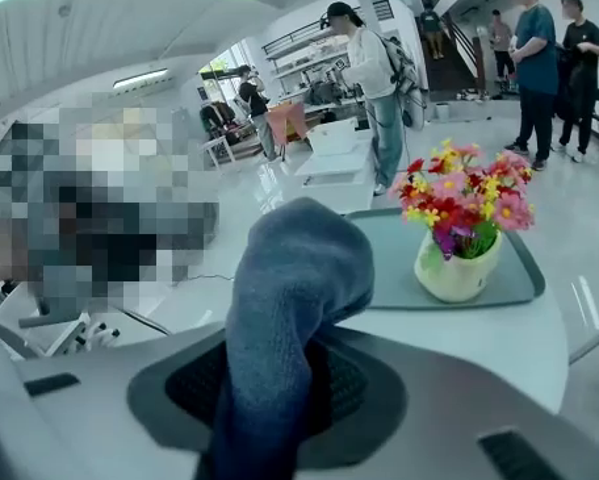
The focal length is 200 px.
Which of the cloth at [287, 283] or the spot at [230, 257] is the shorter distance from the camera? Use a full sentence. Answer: Of the cloth at [287, 283] and the spot at [230, 257], the one in front from the camera's view is the cloth at [287, 283].
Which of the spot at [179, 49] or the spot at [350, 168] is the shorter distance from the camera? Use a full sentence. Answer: Of the spot at [179, 49] and the spot at [350, 168], the one in front from the camera's view is the spot at [350, 168].
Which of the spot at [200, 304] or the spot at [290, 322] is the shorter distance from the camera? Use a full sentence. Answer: Of the spot at [200, 304] and the spot at [290, 322], the one in front from the camera's view is the spot at [290, 322].
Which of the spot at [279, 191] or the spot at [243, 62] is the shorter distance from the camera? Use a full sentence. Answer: Of the spot at [279, 191] and the spot at [243, 62], the one in front from the camera's view is the spot at [279, 191].
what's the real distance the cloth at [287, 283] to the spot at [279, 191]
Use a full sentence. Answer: The cloth at [287, 283] and the spot at [279, 191] sit about 2.26 m from each other.
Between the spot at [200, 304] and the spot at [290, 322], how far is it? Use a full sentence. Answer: distance from the spot at [290, 322] to the spot at [200, 304] is roughly 1.46 m
